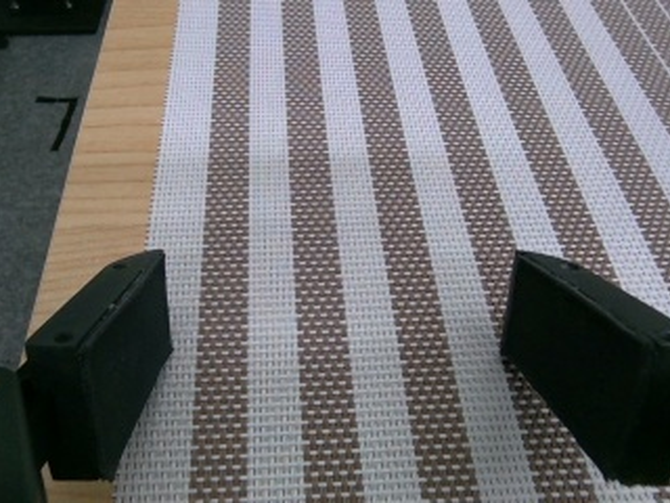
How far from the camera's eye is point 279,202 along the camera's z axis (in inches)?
4.71

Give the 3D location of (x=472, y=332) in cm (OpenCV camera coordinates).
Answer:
(3.1, 1.8, 10.6)

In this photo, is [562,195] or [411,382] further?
[562,195]

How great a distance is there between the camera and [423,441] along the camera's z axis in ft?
0.307

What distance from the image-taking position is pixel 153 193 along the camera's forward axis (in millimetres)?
118

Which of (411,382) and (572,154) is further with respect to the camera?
(572,154)

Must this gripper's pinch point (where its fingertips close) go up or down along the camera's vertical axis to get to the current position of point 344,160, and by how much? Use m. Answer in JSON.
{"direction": "up", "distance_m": 0.033}

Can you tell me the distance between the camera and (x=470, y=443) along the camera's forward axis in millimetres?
94

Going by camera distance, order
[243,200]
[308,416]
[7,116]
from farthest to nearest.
[7,116]
[243,200]
[308,416]

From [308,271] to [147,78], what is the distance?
8.4cm

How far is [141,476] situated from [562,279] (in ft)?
0.281

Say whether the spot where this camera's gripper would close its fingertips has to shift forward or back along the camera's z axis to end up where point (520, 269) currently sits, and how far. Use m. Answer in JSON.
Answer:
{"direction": "back", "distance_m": 0.026}

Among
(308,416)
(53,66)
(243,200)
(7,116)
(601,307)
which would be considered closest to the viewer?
(601,307)

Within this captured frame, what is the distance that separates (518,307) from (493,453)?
3.1 centimetres

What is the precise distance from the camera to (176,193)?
0.388ft

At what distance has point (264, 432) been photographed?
0.301 ft

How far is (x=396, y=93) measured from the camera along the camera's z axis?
0.142 meters

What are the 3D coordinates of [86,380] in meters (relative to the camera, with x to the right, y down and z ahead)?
(-0.034, 0.018, 0.059)

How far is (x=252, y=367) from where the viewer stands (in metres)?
0.098

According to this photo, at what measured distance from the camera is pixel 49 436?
0.060 metres

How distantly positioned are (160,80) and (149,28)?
0.090 feet

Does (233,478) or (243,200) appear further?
(243,200)

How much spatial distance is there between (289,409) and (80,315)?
4.7cm

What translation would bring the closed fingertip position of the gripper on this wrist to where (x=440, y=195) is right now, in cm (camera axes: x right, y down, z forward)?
(2.8, -2.2, 1.1)

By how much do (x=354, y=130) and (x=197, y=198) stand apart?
0.162 feet

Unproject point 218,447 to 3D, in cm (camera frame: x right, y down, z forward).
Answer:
(-2.3, 3.9, 8.9)

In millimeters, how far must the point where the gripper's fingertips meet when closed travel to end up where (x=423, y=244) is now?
24
